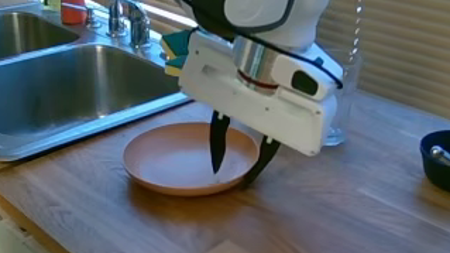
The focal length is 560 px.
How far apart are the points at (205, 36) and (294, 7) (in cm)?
14.8
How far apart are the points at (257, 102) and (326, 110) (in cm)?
8.7
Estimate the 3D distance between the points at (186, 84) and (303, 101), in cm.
15.9
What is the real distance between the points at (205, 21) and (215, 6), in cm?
2.1
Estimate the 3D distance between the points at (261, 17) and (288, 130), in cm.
16.4
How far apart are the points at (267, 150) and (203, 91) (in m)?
0.11
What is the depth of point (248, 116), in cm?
67.8
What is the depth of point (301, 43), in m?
0.60
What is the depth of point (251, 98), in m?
0.66
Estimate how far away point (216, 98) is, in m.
0.69
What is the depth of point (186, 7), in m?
0.53
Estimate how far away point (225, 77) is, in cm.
67.1
